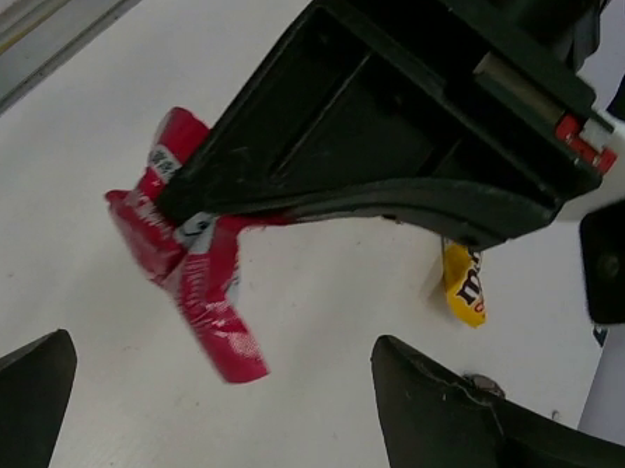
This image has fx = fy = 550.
Q1. Tell me which way, left or right, the TCP should go for the yellow snack. Tell me briefly.
A1. Should be right.

Q2. Suppose you drive the end effector forward by 10 cm. Would you still come up short of the yellow snack?
A2. yes

